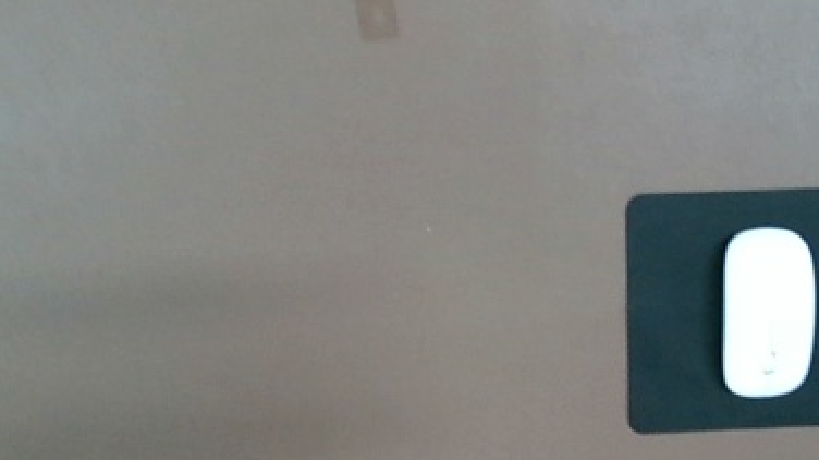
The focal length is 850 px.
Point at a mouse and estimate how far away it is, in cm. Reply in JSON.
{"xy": [772, 280], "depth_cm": 55.5}
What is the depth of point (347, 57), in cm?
52.6
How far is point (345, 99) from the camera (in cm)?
53.0
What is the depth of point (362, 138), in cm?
53.5
